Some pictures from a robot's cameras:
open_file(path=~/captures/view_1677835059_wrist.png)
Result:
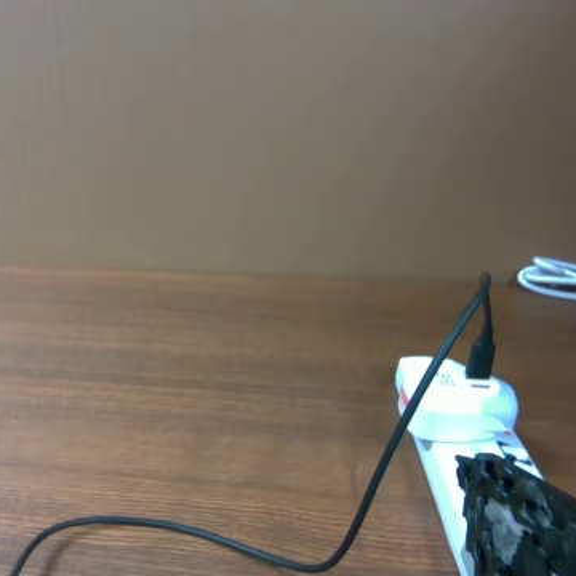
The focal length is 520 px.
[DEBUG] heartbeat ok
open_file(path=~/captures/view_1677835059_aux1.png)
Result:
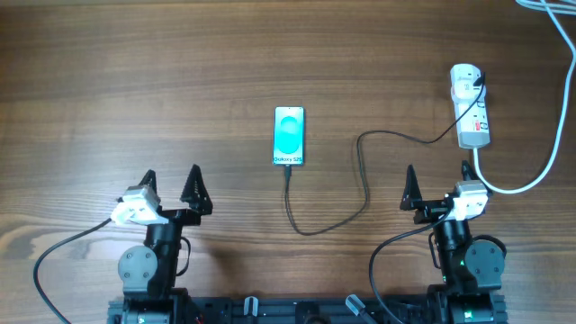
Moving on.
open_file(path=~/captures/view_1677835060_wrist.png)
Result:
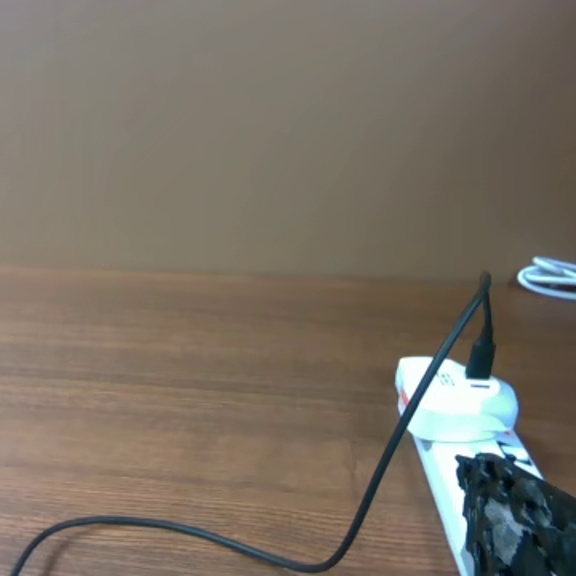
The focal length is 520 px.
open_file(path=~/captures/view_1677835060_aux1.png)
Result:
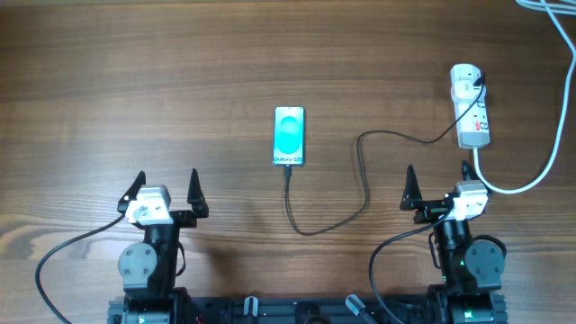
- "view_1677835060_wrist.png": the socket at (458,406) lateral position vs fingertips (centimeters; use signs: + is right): +15
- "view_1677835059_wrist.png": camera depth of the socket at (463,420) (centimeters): 33
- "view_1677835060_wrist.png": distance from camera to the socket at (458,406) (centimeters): 33
